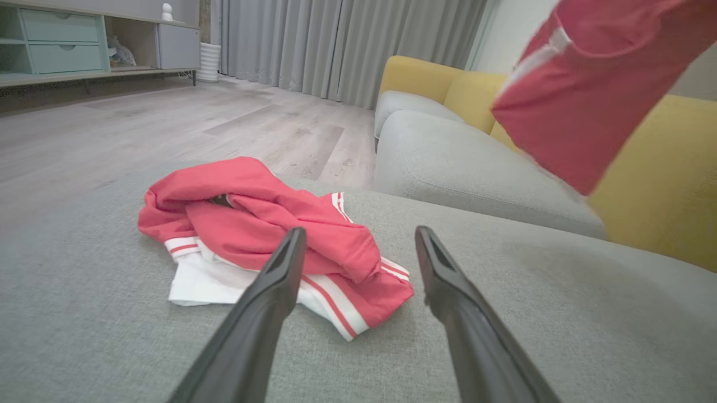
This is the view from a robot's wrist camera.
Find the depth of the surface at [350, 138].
The surface at [350, 138] sits about 205.6 cm away.
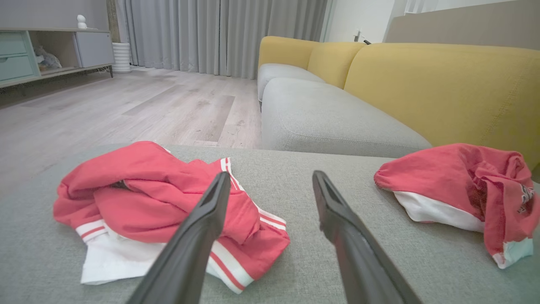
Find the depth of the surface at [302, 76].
The surface at [302, 76] sits about 179.5 cm away.
